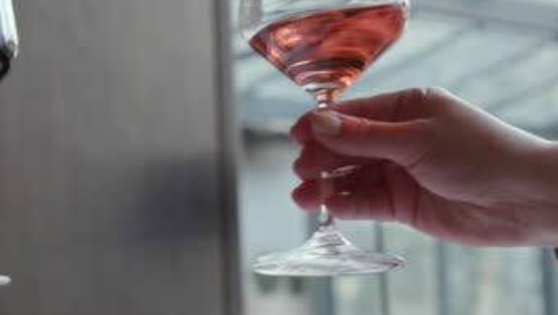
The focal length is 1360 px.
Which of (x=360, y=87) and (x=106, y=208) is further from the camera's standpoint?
(x=360, y=87)

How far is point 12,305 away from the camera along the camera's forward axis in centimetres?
291

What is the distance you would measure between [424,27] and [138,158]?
248 centimetres

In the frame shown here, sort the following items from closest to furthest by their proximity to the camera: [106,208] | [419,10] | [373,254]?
1. [373,254]
2. [106,208]
3. [419,10]

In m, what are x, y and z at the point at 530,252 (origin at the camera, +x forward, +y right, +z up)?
(5.94, 1.09, -0.41)

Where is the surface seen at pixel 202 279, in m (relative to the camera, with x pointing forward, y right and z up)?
(3.20, -0.18, -0.29)

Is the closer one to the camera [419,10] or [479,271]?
[419,10]

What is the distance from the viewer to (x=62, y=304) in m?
3.00

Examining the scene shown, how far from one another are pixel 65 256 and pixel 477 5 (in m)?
2.65

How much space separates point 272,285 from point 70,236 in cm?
347

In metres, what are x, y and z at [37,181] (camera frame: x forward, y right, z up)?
(2.98, -0.53, -0.05)

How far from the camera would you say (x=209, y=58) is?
326cm

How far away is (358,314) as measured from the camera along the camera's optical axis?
6411mm

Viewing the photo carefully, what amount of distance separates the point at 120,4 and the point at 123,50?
108 mm

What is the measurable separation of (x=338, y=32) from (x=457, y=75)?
4929 mm

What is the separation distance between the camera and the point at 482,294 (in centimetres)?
605

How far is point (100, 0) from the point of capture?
122 inches

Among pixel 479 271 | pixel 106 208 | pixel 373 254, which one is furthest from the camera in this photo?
pixel 479 271

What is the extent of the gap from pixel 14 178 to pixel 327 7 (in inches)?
80.3

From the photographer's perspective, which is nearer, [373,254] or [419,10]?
[373,254]

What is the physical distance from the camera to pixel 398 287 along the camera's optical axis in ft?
20.0

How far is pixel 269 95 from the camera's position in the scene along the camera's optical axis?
614 cm

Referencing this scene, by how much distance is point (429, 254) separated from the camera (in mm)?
5918
